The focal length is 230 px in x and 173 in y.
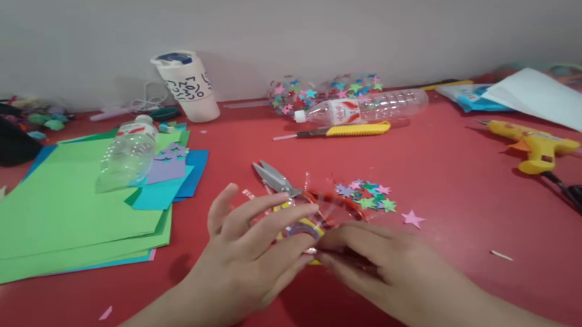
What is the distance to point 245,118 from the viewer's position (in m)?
0.512

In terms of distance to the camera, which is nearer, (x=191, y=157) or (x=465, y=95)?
(x=191, y=157)

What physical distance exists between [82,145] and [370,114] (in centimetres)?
61.1

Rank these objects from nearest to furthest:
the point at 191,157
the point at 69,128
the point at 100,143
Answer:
1. the point at 191,157
2. the point at 100,143
3. the point at 69,128

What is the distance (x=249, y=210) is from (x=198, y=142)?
0.324 meters

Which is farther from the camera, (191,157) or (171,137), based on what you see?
(171,137)

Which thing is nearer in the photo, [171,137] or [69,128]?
[171,137]

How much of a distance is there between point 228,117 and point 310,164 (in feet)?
0.889

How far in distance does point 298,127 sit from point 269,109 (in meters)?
0.118

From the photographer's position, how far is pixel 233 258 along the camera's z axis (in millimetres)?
167

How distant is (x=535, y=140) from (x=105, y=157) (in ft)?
2.129

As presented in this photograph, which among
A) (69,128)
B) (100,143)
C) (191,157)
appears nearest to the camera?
(191,157)

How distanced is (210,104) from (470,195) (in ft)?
1.601

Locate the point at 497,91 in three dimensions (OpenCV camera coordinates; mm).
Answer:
(386, -180, 467)

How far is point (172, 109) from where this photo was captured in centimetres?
53.6

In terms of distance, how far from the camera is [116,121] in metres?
0.531

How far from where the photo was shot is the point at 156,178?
1.189 feet

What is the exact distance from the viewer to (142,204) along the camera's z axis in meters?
0.325

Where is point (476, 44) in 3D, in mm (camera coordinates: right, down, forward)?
(1273, -1087, 1667)

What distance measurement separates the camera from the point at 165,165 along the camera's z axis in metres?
0.387

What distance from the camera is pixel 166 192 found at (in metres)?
0.343

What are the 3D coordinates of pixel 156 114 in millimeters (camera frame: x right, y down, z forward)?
(-323, -155, 516)

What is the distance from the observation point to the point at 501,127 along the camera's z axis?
0.400 meters
